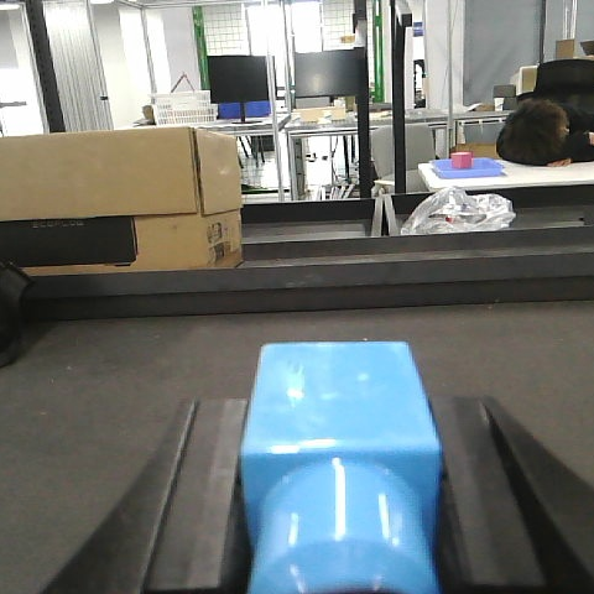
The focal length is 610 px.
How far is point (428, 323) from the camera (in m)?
0.867
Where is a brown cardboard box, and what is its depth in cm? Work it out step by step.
Location: (119, 201)
Endpoints: (87, 133), (92, 272)
Apparent size = √((92 - 87)² + (272 - 133)²) = 139 px
True size ≈ 21.1 cm
Depth = focal length × true size / apparent size = 610 × 21.1 / 139 = 92.6 cm
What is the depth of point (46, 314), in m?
0.968
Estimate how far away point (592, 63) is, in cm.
258.0
